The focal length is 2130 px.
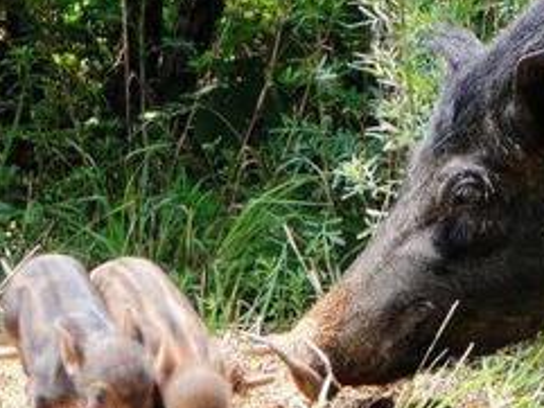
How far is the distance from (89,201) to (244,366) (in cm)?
176

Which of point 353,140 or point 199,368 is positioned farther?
point 353,140

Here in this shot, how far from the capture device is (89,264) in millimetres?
8003

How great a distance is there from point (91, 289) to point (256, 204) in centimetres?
179

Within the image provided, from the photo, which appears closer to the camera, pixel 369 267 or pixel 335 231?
pixel 369 267

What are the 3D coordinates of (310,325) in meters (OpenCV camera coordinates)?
(0.11, 0.35, 6.13)

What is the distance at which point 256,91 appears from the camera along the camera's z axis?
8.85 metres

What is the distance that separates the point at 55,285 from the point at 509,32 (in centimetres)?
152

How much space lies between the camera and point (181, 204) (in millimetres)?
8198

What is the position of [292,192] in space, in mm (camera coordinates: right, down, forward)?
(80, -44, 8391)

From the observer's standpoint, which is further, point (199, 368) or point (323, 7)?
point (323, 7)

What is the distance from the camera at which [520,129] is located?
5954 mm

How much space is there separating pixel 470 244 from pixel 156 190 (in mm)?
2635

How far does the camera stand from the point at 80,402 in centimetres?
581

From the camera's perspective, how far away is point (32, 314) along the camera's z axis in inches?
243

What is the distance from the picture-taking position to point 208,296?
25.6 ft

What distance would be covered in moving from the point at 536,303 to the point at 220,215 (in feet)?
7.72

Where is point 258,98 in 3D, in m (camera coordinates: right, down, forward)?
(-0.06, -0.44, 8.78)

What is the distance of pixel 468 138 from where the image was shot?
241 inches

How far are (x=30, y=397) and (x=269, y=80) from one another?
2812 millimetres

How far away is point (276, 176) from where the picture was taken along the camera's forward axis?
8471mm
